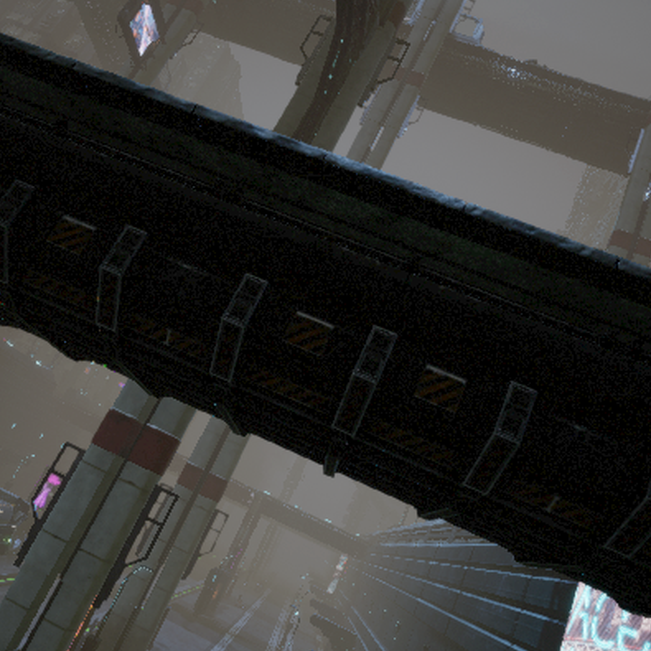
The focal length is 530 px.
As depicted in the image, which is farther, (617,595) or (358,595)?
(358,595)

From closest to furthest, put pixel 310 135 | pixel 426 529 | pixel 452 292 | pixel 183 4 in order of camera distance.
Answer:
pixel 452 292 < pixel 310 135 < pixel 426 529 < pixel 183 4

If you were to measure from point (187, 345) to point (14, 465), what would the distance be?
62.6 m

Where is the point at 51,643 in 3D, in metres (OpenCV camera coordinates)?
(-6.87, 7.98, 12.20)

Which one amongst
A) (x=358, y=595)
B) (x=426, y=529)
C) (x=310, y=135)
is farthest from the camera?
(x=358, y=595)

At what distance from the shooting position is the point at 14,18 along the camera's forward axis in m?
62.7

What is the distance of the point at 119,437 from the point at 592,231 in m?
82.7

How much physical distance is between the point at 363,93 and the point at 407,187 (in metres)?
16.8

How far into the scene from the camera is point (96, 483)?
13.8 m

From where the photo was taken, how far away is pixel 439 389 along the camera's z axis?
4878mm

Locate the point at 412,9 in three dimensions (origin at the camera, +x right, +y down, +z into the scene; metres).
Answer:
(6.38, -23.41, 42.33)

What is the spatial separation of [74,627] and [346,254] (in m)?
13.0

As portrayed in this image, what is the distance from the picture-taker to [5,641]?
39.9 ft

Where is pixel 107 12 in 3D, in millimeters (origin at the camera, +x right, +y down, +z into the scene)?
(-18524, -26159, 46433)

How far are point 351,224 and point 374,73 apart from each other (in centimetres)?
1685

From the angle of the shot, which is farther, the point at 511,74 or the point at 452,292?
the point at 511,74

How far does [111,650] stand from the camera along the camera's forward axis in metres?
21.1

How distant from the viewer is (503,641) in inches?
552

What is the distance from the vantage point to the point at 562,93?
120ft

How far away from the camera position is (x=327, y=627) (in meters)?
36.7

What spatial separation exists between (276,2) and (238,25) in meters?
4.20

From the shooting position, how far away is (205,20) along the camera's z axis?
43.0 metres

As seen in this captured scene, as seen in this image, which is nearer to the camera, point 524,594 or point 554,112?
point 524,594
